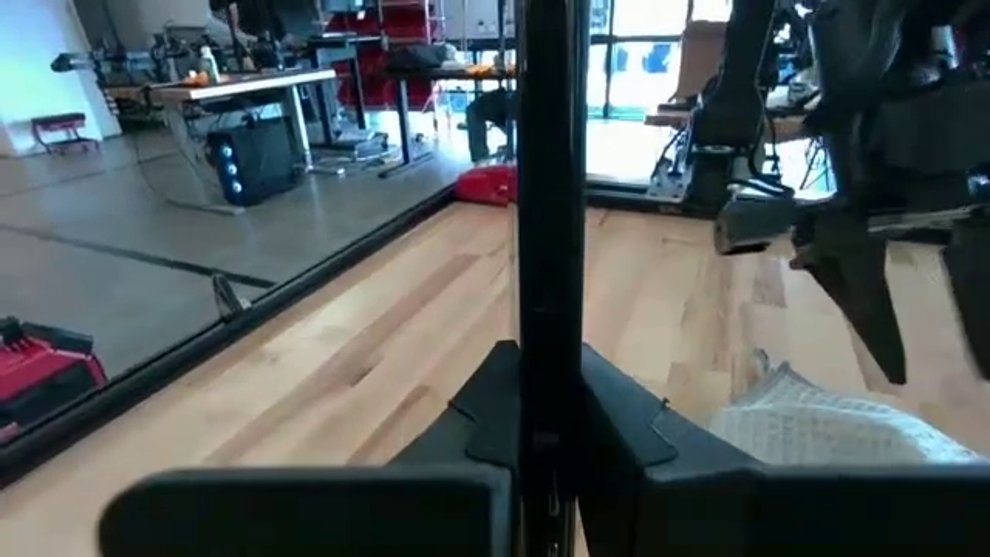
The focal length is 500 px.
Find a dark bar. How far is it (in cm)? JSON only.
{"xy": [551, 25], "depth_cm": 7.1}
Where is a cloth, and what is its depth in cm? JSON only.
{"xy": [795, 424], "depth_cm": 28.6}
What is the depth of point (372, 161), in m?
3.95
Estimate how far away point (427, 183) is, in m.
3.60
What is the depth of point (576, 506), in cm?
8.7
